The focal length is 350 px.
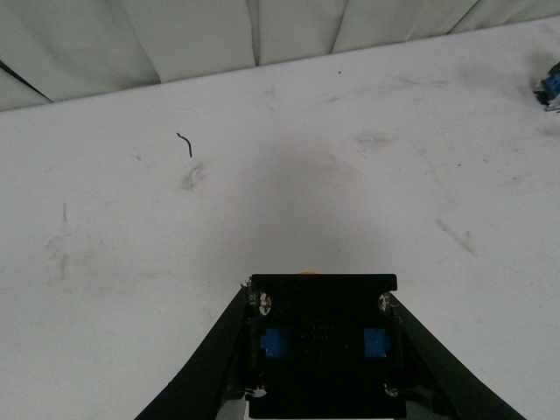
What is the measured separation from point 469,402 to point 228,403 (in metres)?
0.04

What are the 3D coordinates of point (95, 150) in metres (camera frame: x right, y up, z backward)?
(-0.186, 0.065, -0.348)

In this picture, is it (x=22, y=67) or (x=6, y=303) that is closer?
(x=6, y=303)

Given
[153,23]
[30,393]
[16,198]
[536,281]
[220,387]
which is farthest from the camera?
[16,198]

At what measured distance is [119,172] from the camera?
0.34 meters

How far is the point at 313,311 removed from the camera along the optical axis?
8.0 cm

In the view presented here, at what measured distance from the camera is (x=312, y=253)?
295mm

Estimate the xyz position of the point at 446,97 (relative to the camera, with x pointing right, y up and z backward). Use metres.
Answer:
(0.175, 0.124, -0.365)

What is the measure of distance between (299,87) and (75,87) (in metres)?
0.23

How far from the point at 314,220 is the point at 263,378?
0.24 m

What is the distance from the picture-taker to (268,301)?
8.2 centimetres

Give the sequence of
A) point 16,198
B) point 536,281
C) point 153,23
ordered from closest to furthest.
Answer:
point 536,281, point 153,23, point 16,198

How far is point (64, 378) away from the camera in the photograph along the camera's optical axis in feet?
0.85

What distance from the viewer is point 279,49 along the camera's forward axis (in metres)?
0.37

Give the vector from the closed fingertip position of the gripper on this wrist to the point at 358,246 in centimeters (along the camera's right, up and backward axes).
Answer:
(5.7, -0.5, -19.4)

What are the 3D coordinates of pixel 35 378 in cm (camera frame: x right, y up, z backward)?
(-18.4, -12.3, -25.9)

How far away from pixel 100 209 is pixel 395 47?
36.1cm

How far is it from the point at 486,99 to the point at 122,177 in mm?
379

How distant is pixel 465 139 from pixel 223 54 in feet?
0.84

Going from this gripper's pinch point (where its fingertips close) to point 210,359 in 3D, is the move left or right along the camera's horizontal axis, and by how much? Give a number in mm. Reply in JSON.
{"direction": "left", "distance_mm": 23}

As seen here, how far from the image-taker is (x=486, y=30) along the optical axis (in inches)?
16.03

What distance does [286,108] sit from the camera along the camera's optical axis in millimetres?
364

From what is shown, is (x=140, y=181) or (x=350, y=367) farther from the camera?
(x=140, y=181)

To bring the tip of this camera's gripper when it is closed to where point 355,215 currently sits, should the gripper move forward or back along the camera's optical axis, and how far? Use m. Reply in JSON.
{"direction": "forward", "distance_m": 0.207}

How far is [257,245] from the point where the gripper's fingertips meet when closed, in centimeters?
19.9

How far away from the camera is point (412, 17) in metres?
0.36

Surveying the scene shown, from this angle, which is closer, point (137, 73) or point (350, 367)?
point (350, 367)
